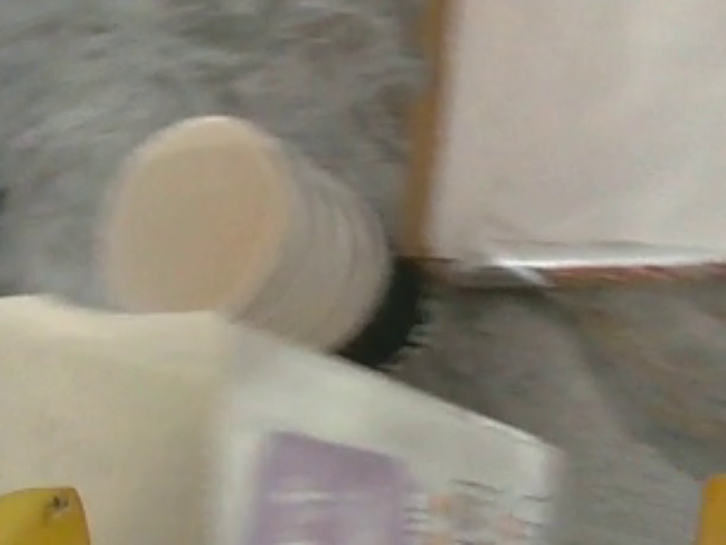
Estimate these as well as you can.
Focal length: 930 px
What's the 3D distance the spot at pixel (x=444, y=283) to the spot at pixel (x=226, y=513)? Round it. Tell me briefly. Just about 0.30 m.
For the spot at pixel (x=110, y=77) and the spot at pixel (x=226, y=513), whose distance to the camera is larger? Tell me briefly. The spot at pixel (x=110, y=77) is more distant.
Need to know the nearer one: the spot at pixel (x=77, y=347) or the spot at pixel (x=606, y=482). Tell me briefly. I'd say the spot at pixel (x=77, y=347).
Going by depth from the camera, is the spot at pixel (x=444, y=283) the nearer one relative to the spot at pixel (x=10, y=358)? no
